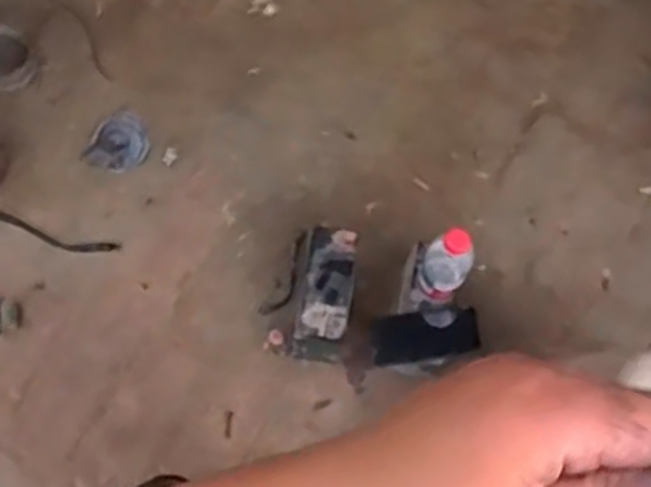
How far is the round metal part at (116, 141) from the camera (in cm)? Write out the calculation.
Endpoints: (84, 148), (151, 148)
Actual size ≈ 11.5 cm
Size in pixels = 151 − 84 = 67 px
Focal length ≈ 900 px
Depth = focal length × actual size / size in pixels = 900 × 11.5 / 67 = 154.5 cm
